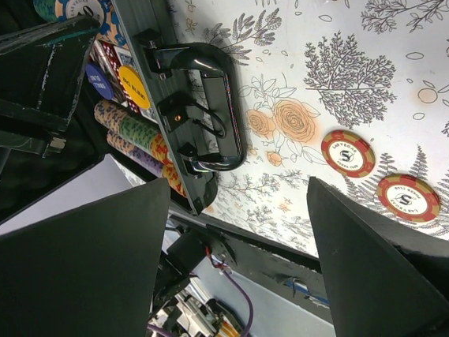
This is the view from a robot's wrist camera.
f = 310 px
What direction, left or right, puts the gripper in line with the handle near (201,57)? Answer: Left.
If the end effector travels 3 inches straight along where it's pointed, does it stop short of the handle near (201,57)? Answer: Yes.
